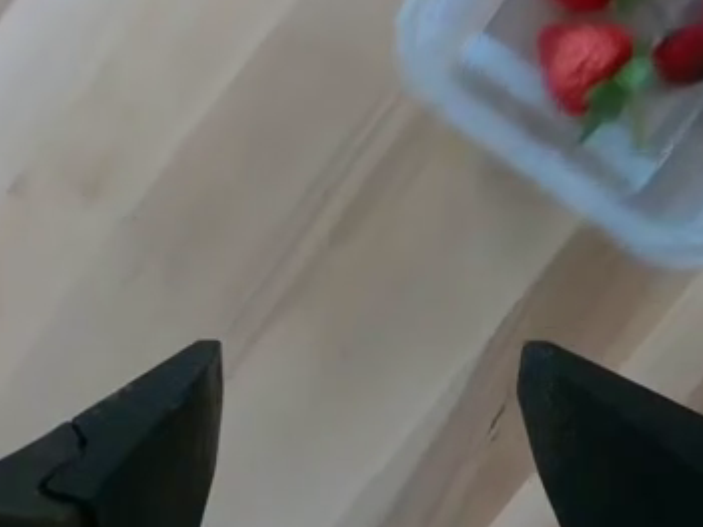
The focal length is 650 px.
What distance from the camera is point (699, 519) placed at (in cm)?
6.6

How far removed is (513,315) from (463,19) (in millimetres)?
112

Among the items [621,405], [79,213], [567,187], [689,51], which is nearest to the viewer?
[621,405]

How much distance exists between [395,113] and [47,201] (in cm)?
13.9

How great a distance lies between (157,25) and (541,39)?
0.470 feet

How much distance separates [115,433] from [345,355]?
17.9 cm

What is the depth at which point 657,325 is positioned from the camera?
245mm

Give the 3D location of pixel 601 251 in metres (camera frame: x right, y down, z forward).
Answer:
(0.093, -0.004, 0.245)

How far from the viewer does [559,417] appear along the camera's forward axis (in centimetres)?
9.4

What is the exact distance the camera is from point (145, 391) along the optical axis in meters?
0.082

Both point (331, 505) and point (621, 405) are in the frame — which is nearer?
point (621, 405)

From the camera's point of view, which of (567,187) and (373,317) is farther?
(373,317)

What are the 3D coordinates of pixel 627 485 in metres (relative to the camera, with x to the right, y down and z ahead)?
(0.033, 0.026, 0.078)

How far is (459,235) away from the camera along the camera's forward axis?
245mm

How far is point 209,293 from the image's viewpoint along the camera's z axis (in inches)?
9.72

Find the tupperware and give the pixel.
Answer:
(481, 87)

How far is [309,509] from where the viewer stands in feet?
0.814

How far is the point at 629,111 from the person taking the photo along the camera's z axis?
240mm
